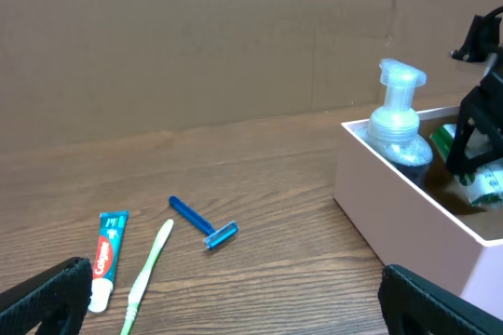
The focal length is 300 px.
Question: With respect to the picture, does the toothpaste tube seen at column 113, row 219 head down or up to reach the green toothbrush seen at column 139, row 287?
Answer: down

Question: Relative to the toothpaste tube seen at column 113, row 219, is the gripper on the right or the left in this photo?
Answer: right

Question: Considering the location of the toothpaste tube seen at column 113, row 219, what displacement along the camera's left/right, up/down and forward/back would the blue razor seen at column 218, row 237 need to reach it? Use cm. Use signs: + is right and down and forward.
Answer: (-13.2, -1.2, 4.6)

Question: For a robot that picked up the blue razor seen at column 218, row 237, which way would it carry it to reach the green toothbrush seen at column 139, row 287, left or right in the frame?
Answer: left

